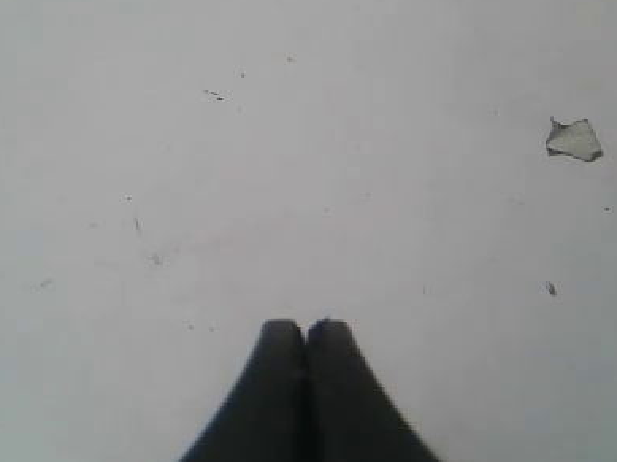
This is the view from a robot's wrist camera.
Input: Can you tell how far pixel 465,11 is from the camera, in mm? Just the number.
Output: 343
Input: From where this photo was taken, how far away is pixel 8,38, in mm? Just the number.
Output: 328
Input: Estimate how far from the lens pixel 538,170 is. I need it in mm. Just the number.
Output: 288
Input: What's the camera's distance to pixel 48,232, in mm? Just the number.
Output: 268
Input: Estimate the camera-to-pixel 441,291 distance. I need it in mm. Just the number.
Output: 256
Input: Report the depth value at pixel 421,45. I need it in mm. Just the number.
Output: 329
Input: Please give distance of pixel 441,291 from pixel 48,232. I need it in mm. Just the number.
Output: 134
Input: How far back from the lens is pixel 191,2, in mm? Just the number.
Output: 344
